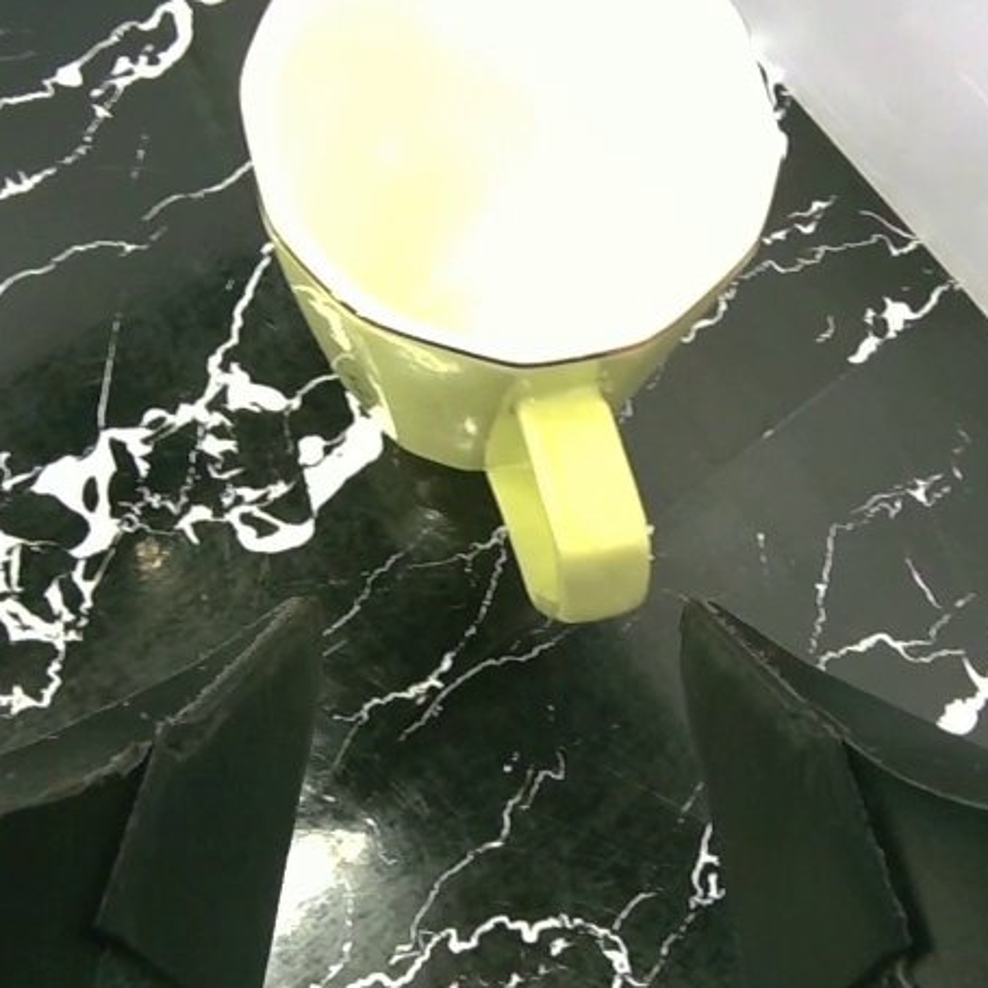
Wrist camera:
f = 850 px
Is the mug at <602, 116> positioned less than 0.1 m from the arm's fingertips?
Yes.
